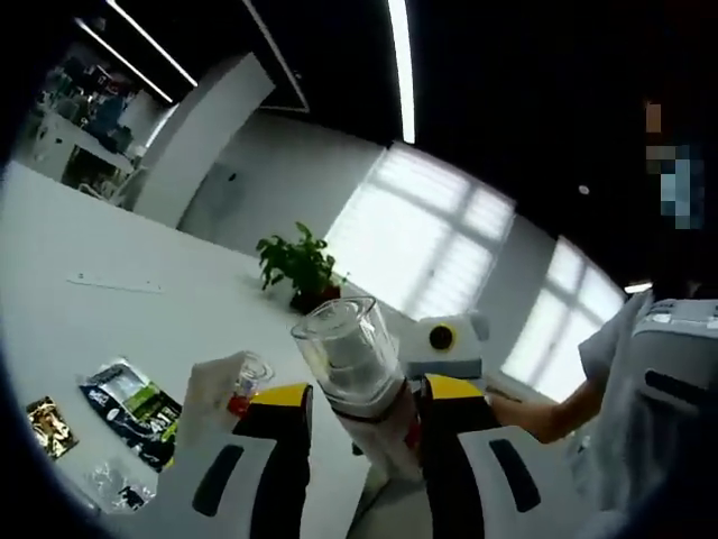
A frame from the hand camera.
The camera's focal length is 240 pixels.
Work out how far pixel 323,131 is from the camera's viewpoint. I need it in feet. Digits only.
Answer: 9.2
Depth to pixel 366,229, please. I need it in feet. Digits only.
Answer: 8.4
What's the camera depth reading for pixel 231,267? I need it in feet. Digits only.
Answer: 3.3
